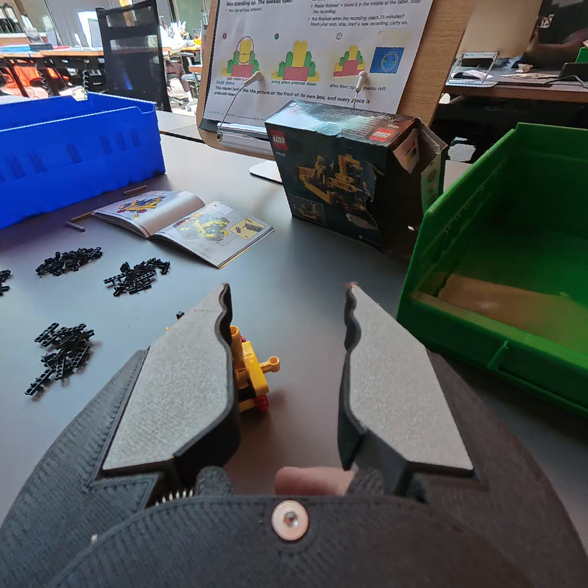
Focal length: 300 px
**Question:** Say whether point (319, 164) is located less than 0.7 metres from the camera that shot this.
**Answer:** yes

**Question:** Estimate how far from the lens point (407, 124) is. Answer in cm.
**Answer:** ~25.3 centimetres

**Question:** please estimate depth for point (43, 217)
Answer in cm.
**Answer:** ~41.4 centimetres

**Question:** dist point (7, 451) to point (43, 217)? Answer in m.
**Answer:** ~0.357 metres

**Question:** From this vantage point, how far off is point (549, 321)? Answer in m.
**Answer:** ~0.250 metres

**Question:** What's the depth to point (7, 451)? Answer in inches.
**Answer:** ~6.7 inches

